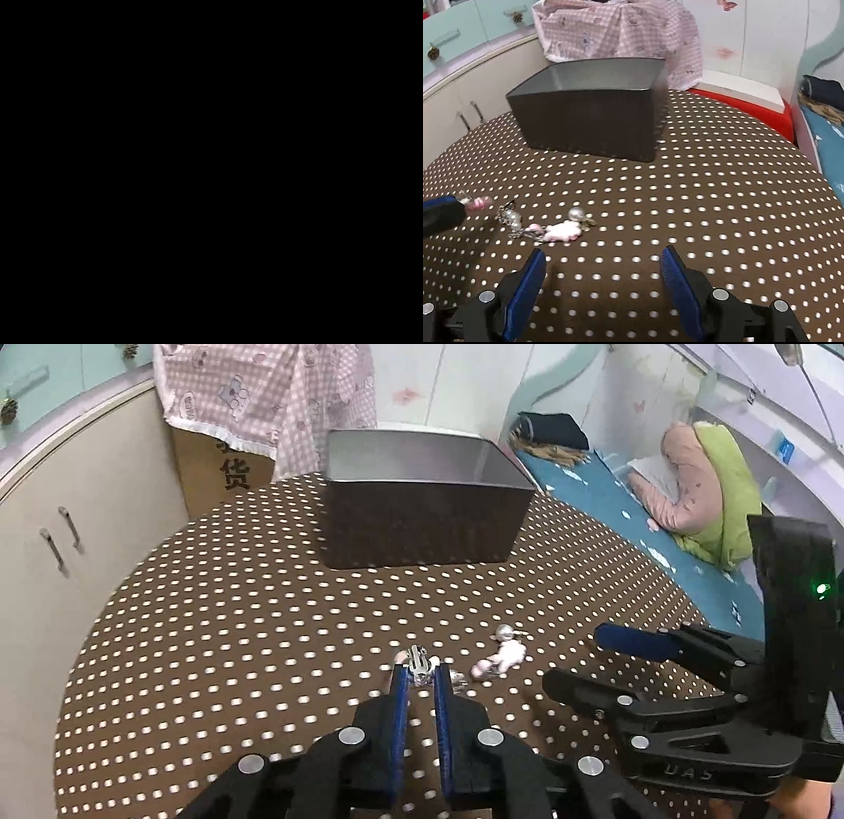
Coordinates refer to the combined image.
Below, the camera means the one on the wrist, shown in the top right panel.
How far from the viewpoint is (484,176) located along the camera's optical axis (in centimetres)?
20.2

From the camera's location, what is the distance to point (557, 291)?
0.116 m

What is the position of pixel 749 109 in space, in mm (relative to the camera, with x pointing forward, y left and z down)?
(1054, -639, -347)

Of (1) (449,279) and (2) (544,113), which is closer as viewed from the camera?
(1) (449,279)

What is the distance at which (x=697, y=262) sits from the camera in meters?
0.128

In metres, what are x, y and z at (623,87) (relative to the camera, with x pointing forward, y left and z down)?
(0.157, 0.006, -0.063)

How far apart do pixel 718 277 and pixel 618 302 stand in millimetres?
64

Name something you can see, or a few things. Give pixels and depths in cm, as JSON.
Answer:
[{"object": "clip", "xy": [475, 203], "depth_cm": 12.5}, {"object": "pink charm", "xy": [564, 230], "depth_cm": 14.0}, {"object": "dark open box", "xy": [590, 119], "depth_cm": 18.0}]

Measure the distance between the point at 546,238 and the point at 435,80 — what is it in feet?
2.975

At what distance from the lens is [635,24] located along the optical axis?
70.2 cm

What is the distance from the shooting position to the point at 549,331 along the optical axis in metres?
0.097

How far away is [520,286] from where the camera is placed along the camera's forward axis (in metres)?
0.072

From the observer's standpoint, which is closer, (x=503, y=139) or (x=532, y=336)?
(x=532, y=336)

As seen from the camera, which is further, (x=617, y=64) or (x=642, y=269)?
(x=617, y=64)

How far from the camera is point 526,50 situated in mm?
806

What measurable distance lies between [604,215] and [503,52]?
923mm

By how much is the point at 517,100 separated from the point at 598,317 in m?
0.194

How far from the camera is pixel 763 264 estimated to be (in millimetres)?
121
